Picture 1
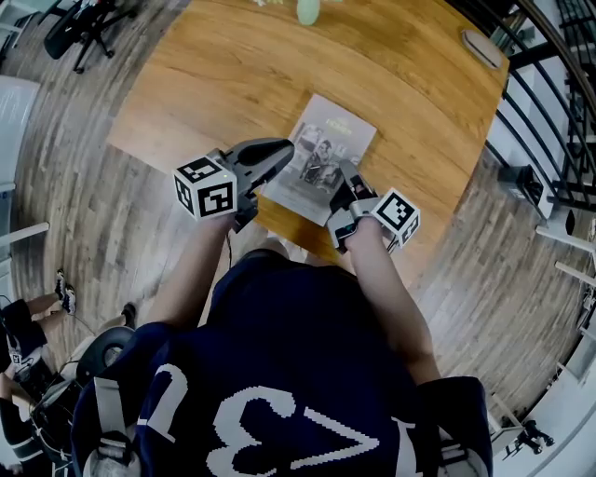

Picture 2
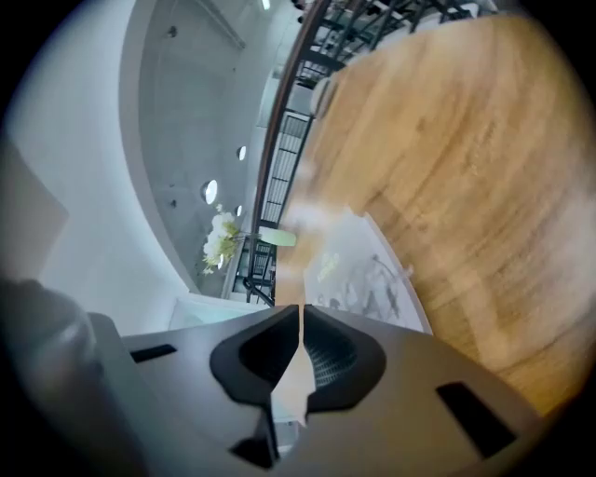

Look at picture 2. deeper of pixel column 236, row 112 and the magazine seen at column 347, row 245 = pixel column 236, row 112
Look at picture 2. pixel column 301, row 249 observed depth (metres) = 0.43
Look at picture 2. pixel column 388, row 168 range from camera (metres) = 0.15
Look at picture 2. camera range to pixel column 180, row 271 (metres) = 1.90
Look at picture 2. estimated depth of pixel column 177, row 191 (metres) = 2.60
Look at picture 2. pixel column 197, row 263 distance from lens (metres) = 4.22
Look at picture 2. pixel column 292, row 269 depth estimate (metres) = 0.51
